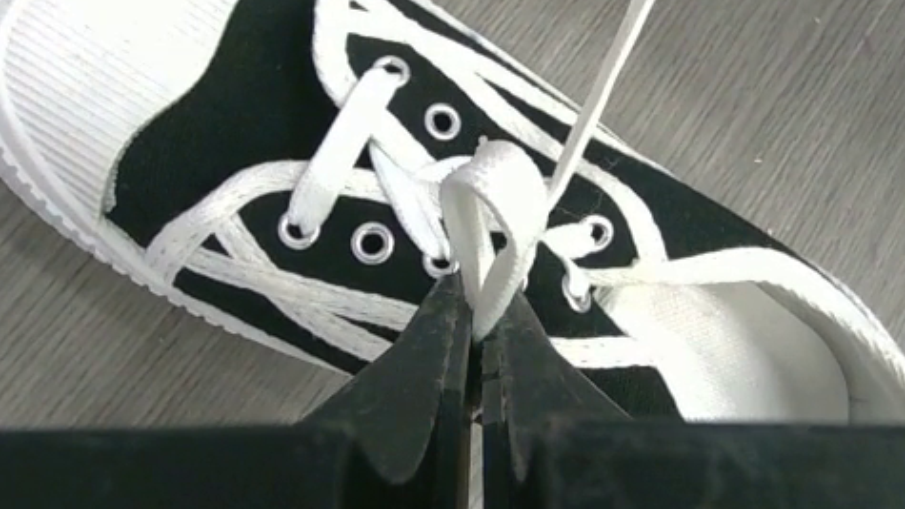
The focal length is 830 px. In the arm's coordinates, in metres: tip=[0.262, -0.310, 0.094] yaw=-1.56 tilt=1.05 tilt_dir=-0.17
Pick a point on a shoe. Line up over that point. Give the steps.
Shoe: at (227, 96)
Spot straight below the gripper: (386, 304)
Offset right in the picture ≈ -0.044 m
Offset up in the picture ≈ 0.043 m
Picture right, in the arm's axes = (cos(yaw), sin(yaw)) = (cos(-1.56), sin(-1.56)) = (0.011, -1.000)
Picture up, in the arm's axes = (-sin(yaw), cos(yaw)) = (1.000, 0.011)
Move = offset right × picture right + offset up × picture up = -0.044 × (0.011, -1.000) + 0.043 × (1.000, 0.011) = (0.043, 0.044) m
Target = tip + move = (0.262, -0.310) + (0.043, 0.044) = (0.305, -0.266) m
Length of the move = √(0.043² + 0.044²) = 0.062 m
Already lined up (within 0.02 m)? 0.062 ≥ 0.02, so no
